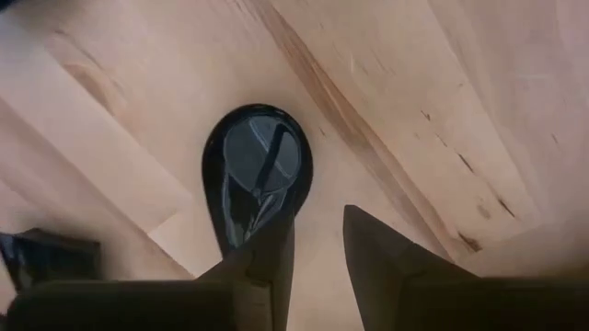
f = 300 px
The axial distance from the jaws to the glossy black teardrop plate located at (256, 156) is 1.4 in.
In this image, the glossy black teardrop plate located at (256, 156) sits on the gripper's left.
